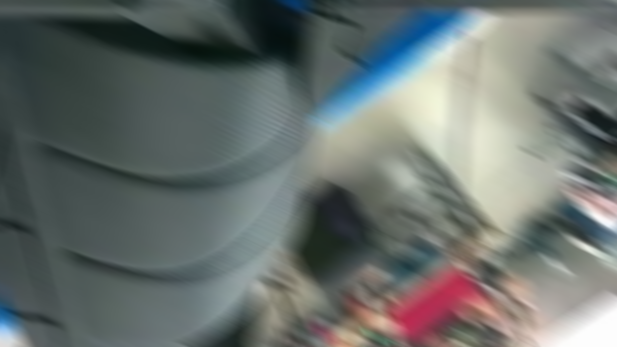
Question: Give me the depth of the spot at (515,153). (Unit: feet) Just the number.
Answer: 14.3

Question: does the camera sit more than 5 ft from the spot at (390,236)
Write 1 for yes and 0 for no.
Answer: 1

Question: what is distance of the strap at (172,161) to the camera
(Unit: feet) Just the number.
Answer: 0.3

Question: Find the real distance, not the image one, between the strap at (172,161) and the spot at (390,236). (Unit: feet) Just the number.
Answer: 10.4

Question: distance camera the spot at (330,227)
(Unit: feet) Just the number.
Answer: 9.1

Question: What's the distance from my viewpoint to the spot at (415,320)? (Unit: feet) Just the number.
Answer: 8.4

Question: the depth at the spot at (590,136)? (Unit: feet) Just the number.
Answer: 10.4

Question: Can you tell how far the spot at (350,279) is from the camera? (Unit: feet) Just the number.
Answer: 9.5

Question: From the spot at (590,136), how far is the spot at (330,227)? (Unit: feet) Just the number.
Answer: 7.4

